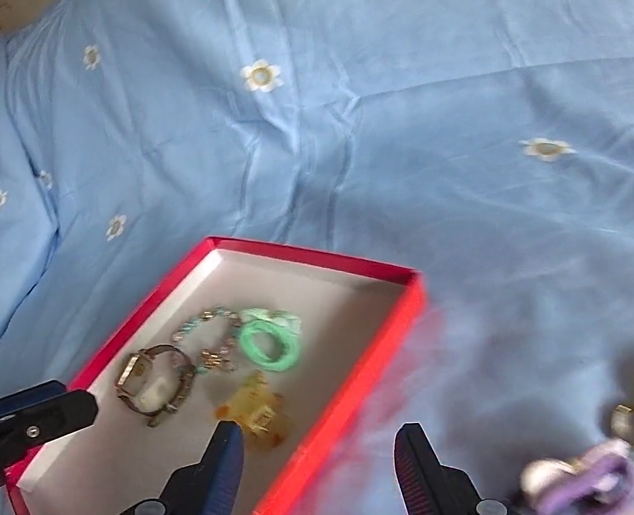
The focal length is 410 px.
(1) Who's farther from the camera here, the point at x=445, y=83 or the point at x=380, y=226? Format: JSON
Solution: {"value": "point at x=445, y=83"}
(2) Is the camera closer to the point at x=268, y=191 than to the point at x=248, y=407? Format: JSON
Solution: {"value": false}
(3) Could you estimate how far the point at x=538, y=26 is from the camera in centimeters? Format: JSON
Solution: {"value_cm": 34}
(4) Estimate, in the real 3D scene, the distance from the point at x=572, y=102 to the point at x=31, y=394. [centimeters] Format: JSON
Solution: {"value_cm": 48}
